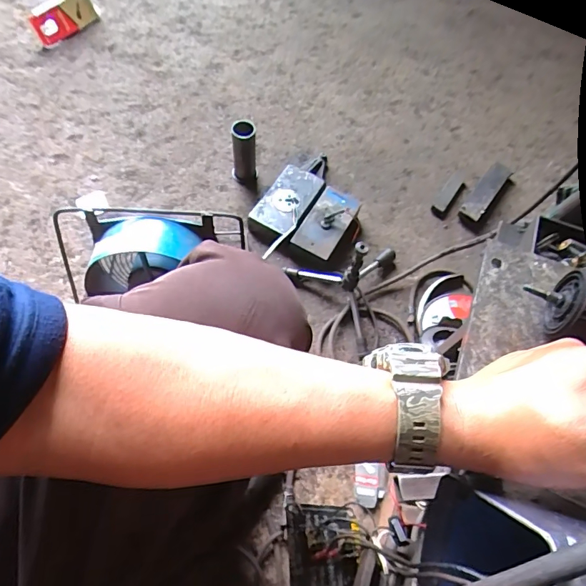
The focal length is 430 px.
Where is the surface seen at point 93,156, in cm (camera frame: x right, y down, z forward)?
(-42.5, -29.0, 91.5)

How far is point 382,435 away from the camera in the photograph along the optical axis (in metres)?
0.232

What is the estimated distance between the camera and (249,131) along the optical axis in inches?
32.19

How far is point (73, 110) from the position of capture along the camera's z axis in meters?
0.955

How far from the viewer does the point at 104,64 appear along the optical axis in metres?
1.009

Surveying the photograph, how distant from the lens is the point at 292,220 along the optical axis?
0.805m

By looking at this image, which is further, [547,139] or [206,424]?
[547,139]

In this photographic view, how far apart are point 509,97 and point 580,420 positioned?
108.9 cm

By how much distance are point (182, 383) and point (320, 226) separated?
0.642 metres

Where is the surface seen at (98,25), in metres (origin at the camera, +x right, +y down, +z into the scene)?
(-0.466, -0.641, 1.029)

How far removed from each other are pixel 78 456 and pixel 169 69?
1.043 m

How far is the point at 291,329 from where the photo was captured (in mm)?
305

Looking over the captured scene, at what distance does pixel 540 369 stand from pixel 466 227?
725mm

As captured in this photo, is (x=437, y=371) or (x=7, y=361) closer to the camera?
(x=7, y=361)

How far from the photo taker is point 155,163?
3.009 ft

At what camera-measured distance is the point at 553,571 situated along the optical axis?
13.7cm

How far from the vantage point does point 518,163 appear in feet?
3.217

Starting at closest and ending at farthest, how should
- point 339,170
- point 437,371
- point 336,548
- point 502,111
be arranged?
point 437,371
point 336,548
point 339,170
point 502,111

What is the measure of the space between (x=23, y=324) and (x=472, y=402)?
239 millimetres

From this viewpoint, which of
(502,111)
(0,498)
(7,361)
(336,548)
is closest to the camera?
(7,361)

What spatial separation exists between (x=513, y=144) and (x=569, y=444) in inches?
38.54

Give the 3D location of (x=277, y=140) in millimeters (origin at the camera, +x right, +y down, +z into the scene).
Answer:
(-35, -346, 975)
